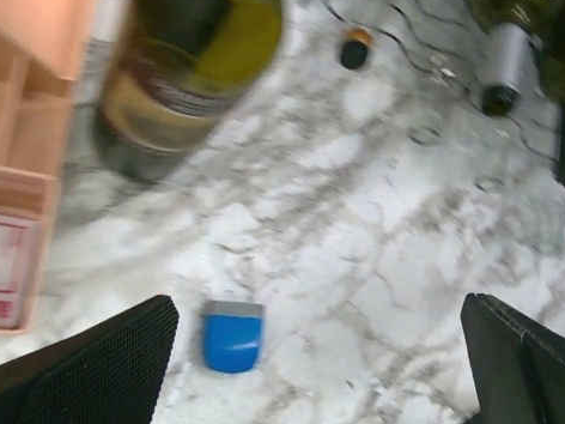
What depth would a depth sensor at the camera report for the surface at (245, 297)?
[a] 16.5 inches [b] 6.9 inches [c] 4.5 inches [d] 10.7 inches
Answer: a
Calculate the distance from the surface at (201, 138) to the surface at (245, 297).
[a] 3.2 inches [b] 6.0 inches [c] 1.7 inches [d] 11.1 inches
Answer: b
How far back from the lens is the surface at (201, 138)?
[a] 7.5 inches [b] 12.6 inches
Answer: b
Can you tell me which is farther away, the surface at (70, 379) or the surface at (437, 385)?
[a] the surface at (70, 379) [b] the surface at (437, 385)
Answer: b
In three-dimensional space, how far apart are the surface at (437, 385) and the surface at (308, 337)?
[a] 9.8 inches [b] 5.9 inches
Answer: b
